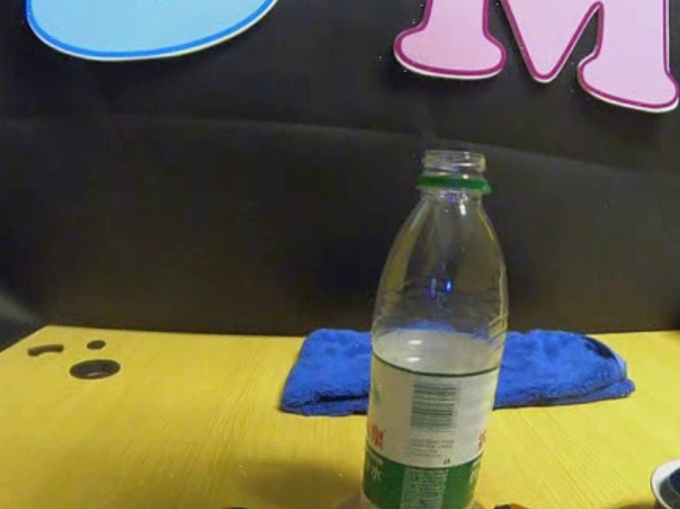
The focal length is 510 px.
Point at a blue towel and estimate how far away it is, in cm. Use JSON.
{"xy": [558, 368], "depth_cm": 47.5}
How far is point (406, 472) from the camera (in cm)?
22.9
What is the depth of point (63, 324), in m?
0.543
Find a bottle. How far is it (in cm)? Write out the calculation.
Location: (441, 303)
Edge pixels: (371, 342), (498, 360)
Size in the image = √((498 − 371)² + (360 − 342)²) = 128 px
True size ≈ 5.6 cm
Depth = focal length × true size / size in the image = 510 × 5.6 / 128 = 22.3 cm
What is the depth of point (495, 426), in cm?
40.3
